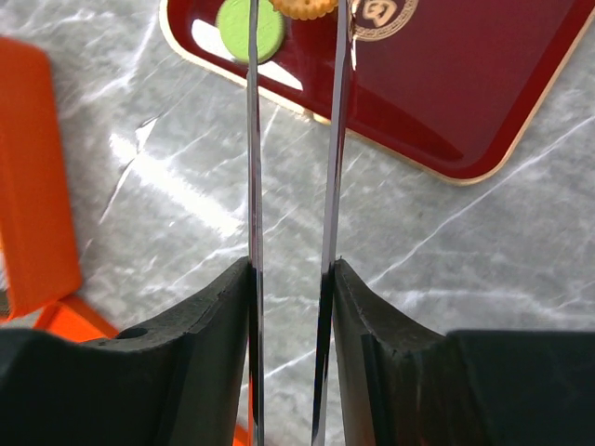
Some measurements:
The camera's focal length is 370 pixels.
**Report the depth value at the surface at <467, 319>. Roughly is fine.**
264 millimetres

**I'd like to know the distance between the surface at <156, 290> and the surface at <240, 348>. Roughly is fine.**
207 millimetres

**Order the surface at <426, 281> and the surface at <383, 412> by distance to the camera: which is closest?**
The surface at <383, 412>

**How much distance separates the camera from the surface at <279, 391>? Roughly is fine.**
299 millimetres

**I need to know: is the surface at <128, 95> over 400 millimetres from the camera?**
No

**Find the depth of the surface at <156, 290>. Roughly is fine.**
298 millimetres

